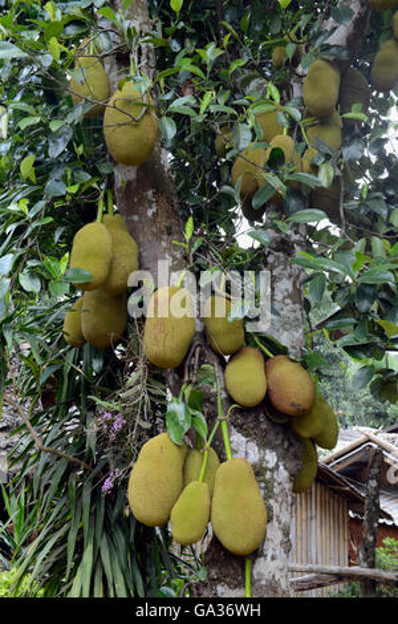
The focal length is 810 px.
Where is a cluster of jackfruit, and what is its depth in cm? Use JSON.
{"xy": [195, 497], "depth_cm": 317.4}
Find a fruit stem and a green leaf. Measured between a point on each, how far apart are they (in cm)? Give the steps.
Fruit stem: at (223, 424), depth ~ 340.9 cm
Green leaf: at (178, 420), depth ~ 332.2 cm
Difference across the image ~ 18.9 cm
Depth difference = 340.9 - 332.2 = 8.7 cm
Total distance = sqrt(difference across the image**2 + depth difference**2) = sqrt(18.9**2 + 8.7**2) = 20.8 cm
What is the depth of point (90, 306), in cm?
386.8
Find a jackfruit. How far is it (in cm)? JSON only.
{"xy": [238, 507], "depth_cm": 314.7}
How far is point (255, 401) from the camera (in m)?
3.429
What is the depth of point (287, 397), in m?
3.419
